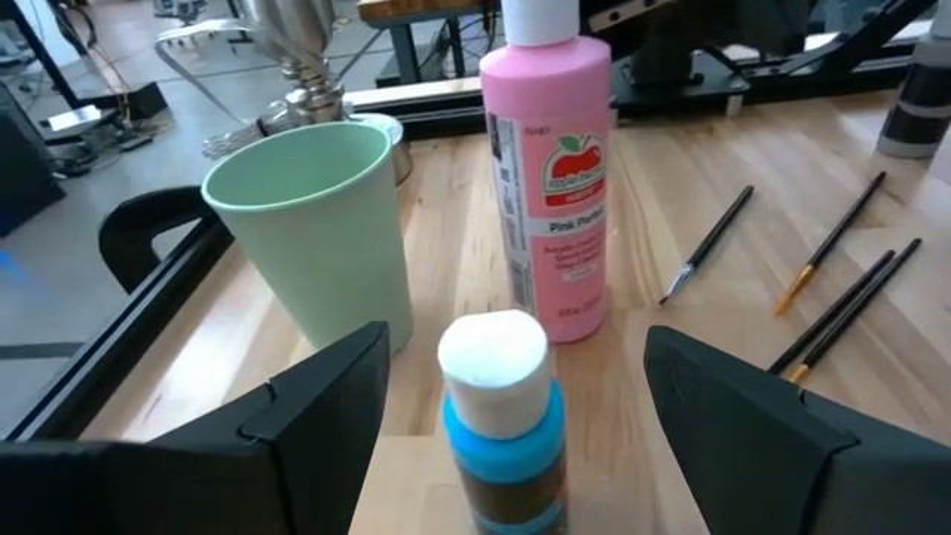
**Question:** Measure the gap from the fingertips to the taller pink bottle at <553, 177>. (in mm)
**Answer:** 98 millimeters

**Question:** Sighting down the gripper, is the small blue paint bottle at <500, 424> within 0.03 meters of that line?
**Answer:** Yes

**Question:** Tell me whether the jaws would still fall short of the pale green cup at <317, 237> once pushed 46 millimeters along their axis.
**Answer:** Yes

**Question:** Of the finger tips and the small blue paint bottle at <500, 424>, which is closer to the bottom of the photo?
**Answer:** The small blue paint bottle at <500, 424>

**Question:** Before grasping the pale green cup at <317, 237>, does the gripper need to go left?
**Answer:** Yes

